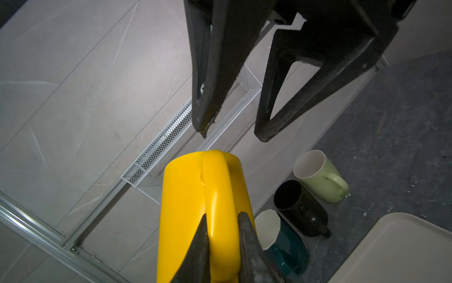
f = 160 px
[request] Is the light green mug at (322,177) narrow enough for a 0.2 m grip? (Y/N)
[reply] Y
[request] Does the black mug at (306,218) need moving right or left to be centred horizontally in the frame?
[reply] left
[request] Does the light green mug at (322,177) have to move left or right to be centred horizontally in the picture?
[reply] left
